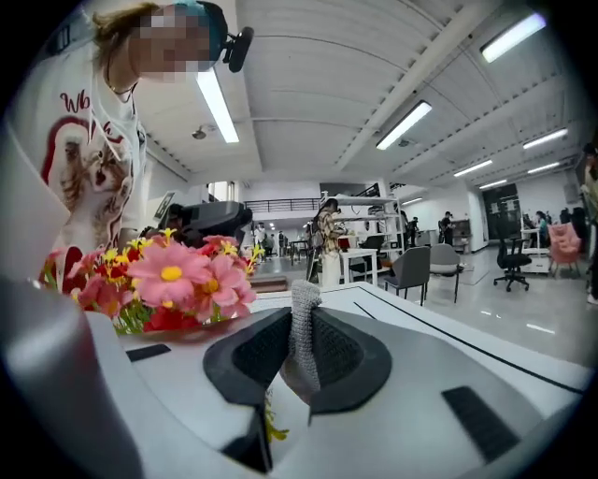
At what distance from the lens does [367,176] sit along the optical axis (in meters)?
3.78

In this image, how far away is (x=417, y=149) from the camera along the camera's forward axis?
8.360 ft

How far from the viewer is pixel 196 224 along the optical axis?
0.18 m

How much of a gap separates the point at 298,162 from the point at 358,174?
1779mm

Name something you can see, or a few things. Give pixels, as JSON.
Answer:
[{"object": "flowers", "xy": [174, 281]}, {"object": "table", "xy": [448, 327]}]

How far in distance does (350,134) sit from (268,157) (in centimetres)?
189.5

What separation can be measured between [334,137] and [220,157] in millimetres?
2522

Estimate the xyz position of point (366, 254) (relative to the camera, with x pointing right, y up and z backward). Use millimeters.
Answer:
(990, -241, -2007)

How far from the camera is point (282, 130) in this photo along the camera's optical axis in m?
2.19

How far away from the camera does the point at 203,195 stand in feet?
13.00

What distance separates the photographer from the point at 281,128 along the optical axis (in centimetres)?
214.3

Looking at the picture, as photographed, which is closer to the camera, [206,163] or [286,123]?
[286,123]

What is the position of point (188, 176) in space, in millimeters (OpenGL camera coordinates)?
(-2956, 1617, -2933)

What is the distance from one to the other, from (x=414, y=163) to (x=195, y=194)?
6338 mm

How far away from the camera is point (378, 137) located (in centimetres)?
232.8

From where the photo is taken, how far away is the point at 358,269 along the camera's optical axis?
2528 millimetres

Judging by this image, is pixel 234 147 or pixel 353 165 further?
pixel 353 165

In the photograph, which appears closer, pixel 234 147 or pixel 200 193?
pixel 234 147
